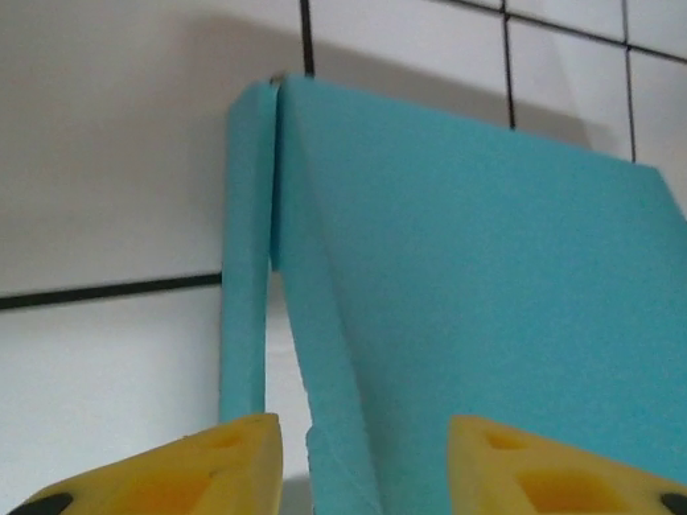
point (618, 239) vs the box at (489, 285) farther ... Point (618, 239)
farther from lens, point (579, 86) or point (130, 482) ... Point (579, 86)
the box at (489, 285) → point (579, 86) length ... 164 mm
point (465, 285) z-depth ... 134 mm
